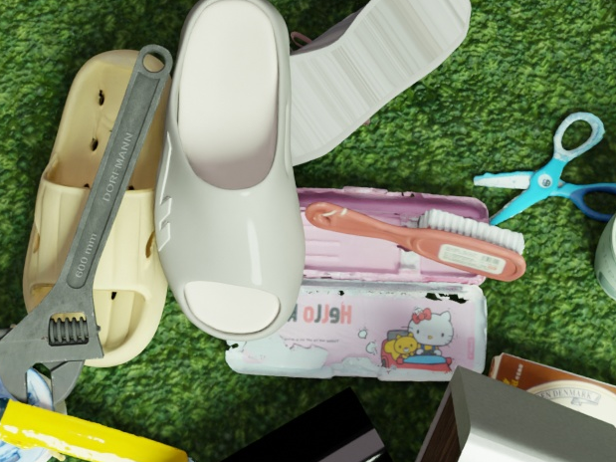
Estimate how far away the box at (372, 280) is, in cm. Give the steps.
Edge pixels: (224, 354), (486, 353)
True size parallel to the image plane ≈ 20.7 cm
Size in the image = √((486 − 224)² + (354 − 353)²) = 262 px
Focal length ≈ 910 px
Distance = focal length × true size ÷ size in the image = 910 × 20.7 ÷ 262 = 71.9 cm
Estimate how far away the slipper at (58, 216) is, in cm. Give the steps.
Edge pixels: (95, 56), (95, 368)
True size parallel to the image plane ≈ 24.2 cm
Size in the image = 368 − 56 = 312 px
Distance = focal length × true size ÷ size in the image = 910 × 24.2 ÷ 312 = 70.6 cm
